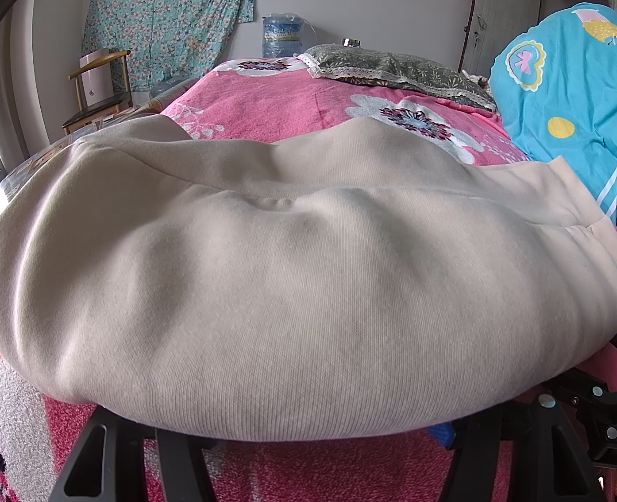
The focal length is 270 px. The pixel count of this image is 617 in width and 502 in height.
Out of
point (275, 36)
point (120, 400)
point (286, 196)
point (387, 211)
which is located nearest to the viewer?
point (120, 400)

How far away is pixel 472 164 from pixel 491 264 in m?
0.29

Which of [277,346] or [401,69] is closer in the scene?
[277,346]

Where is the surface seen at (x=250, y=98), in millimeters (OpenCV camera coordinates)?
(-93, -239, 373)

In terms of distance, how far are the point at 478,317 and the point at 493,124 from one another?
653 millimetres

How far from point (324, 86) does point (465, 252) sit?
1.517 ft

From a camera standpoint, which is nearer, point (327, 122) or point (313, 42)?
point (327, 122)

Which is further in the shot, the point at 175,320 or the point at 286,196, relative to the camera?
the point at 286,196

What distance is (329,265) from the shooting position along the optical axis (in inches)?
2.77

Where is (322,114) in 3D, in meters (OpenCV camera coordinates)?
(0.015, -0.173, 0.316)

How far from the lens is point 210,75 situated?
1.556ft

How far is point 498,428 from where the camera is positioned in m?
0.05

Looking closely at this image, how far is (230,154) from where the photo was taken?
0.456 ft

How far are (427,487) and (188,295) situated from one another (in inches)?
5.30

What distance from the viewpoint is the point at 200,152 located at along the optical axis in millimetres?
129

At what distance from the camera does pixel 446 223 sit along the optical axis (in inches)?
3.41

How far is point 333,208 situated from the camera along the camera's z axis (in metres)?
0.09

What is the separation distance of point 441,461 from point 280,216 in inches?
5.41

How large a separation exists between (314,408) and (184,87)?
647 mm

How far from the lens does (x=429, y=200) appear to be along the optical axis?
0.323 feet

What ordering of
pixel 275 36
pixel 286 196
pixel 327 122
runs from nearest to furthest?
pixel 286 196 < pixel 327 122 < pixel 275 36

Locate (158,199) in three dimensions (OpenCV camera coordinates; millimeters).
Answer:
(-66, -23, 107)

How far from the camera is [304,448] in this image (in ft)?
0.34
